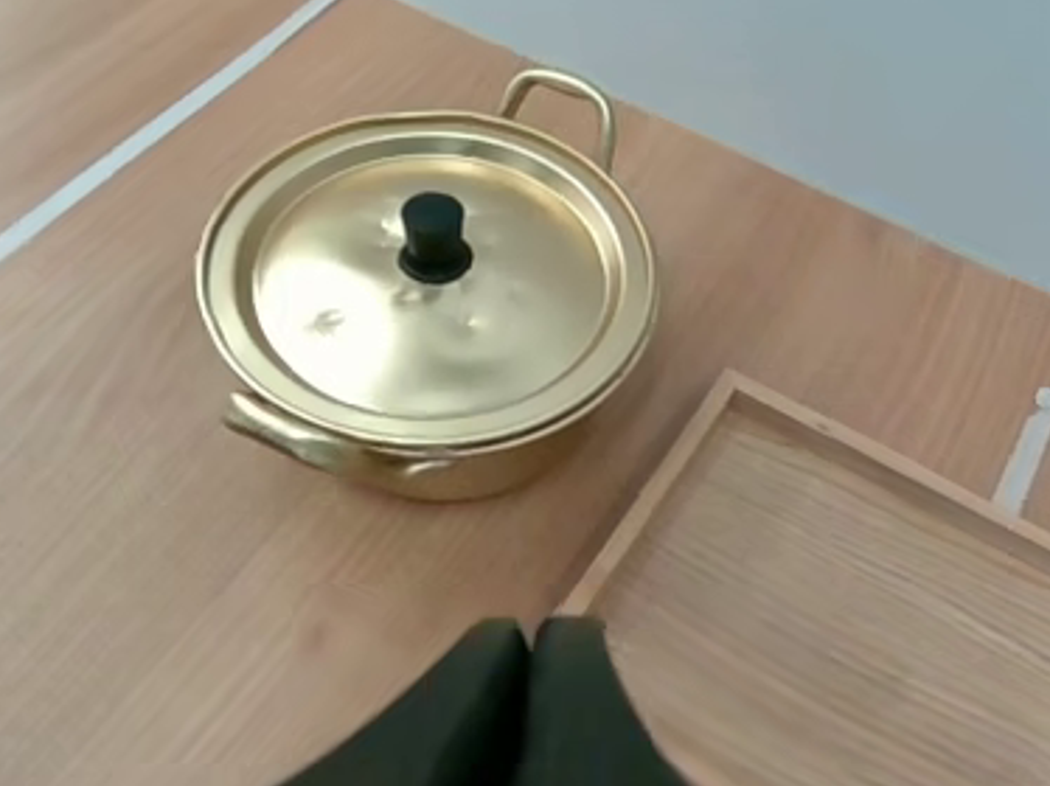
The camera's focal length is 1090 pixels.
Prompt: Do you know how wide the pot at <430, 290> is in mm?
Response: 163mm

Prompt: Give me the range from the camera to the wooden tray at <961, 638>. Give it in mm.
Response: 416mm

